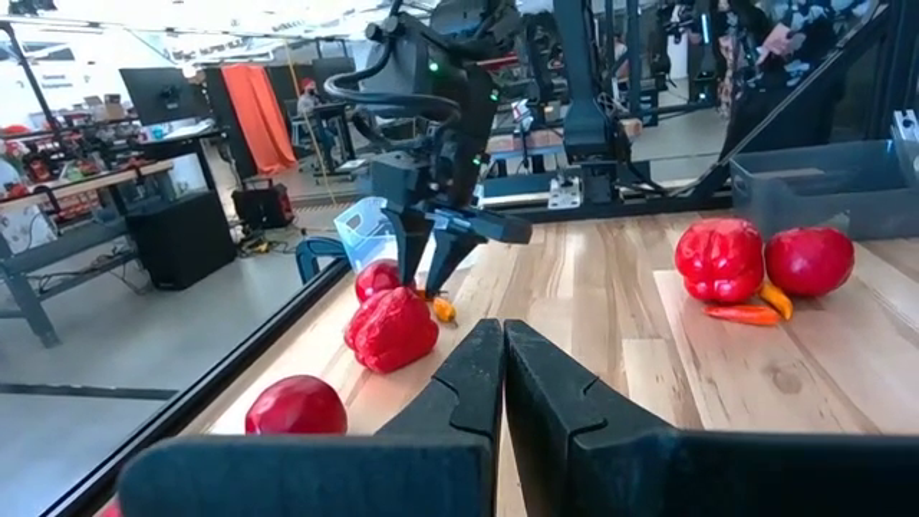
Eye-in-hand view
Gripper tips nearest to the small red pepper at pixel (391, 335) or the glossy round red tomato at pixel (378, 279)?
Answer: the small red pepper
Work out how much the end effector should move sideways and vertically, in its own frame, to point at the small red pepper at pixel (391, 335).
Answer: left: 7.5 cm / down: 14.8 cm
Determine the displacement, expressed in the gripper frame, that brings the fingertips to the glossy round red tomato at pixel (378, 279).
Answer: left: 10.2 cm / down: 13.2 cm / forward: 36.8 cm
